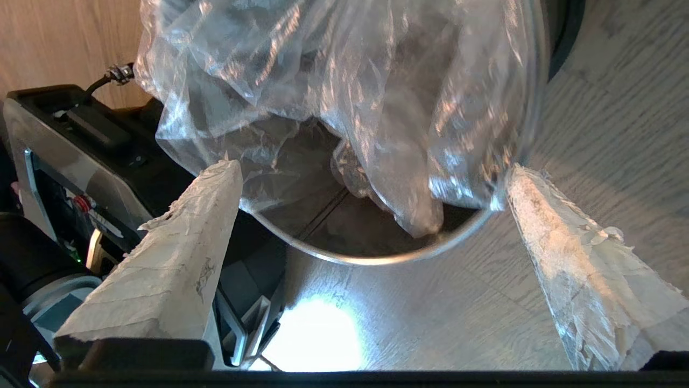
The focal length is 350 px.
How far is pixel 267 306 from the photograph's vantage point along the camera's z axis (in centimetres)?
68.9

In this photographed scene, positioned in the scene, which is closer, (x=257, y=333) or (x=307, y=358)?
(x=257, y=333)

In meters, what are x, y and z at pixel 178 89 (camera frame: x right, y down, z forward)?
(-0.076, -0.048, 0.157)

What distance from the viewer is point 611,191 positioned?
417 mm

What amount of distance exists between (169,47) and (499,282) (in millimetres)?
556

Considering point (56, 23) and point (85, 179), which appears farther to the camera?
point (56, 23)

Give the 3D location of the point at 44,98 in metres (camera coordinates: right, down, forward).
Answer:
(-0.427, -0.137, 0.488)

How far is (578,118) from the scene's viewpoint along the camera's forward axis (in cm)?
39.9

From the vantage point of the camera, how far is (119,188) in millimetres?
432

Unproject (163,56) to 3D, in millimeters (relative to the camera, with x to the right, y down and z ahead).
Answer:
(-81, -61, 153)

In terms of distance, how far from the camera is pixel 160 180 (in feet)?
1.465

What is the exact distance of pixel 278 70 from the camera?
0.478ft

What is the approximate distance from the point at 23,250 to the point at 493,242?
0.656m

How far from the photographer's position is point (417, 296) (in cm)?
64.9

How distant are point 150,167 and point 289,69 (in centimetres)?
38.2

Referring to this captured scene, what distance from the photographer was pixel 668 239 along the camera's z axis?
0.413 meters

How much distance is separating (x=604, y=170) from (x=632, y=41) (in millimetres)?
143

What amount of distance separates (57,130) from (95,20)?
39.8cm

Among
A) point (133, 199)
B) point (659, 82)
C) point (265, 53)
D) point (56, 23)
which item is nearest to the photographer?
point (265, 53)

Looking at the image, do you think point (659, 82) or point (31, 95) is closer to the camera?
point (659, 82)

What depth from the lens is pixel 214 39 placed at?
14.5cm

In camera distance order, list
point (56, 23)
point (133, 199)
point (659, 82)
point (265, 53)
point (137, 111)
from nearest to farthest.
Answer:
point (265, 53)
point (659, 82)
point (133, 199)
point (137, 111)
point (56, 23)

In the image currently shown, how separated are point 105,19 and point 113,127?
36.9 cm
